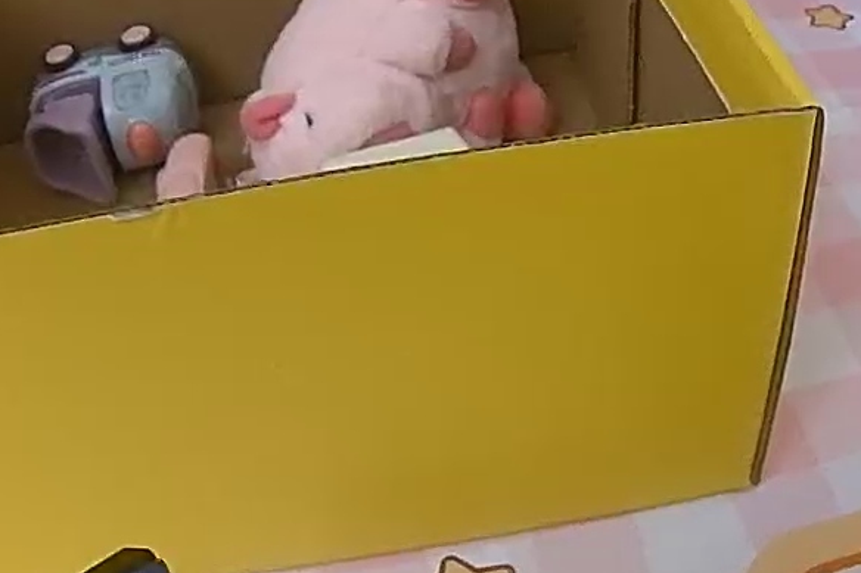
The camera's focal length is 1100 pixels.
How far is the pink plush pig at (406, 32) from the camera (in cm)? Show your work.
Real span ≈ 8.0 cm
Edges: (263, 79), (507, 0)
Apparent span = √((507 - 263)² + (79 - 0)²) = 256 px
Depth = focal length × real span / apparent span = 1100 × 8.0 / 256 = 34.4 cm
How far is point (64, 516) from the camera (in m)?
0.23
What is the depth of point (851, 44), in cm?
42.8
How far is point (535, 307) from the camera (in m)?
0.21
